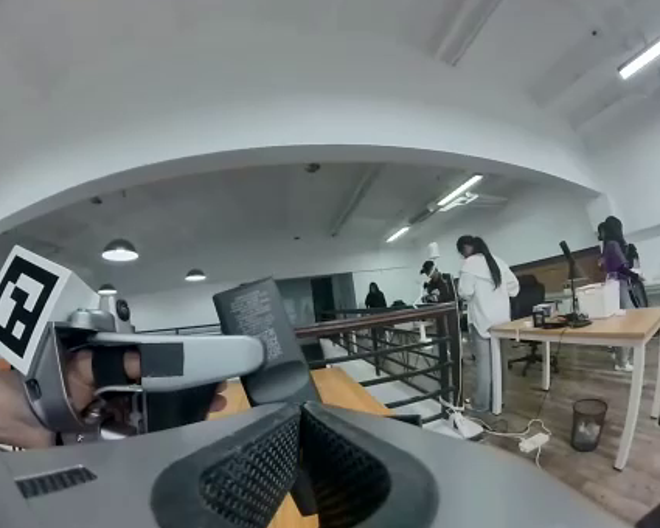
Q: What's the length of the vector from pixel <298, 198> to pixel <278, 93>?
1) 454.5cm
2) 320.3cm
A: 2)
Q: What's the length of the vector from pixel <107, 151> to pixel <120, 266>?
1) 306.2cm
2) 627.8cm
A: 2)
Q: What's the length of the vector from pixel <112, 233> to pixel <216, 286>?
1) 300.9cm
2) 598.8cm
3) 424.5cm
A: 1)
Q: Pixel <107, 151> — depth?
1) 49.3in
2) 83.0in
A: 1)
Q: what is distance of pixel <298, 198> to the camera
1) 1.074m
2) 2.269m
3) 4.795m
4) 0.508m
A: 3)
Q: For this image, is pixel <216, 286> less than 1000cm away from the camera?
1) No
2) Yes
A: 2)
